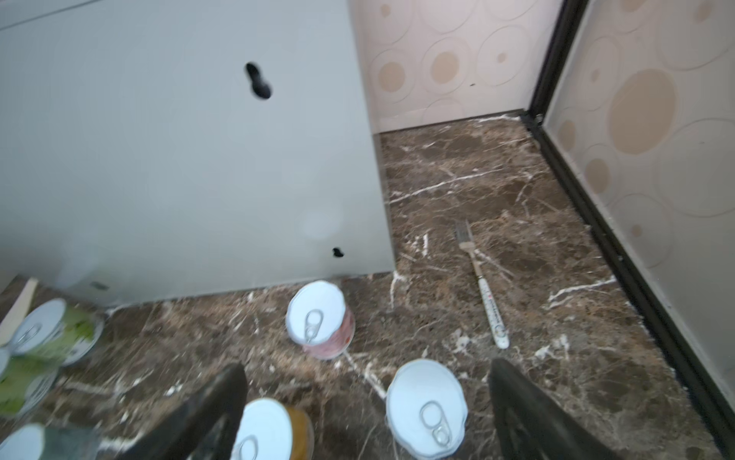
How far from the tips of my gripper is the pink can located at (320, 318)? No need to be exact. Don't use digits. twenty-three centimetres
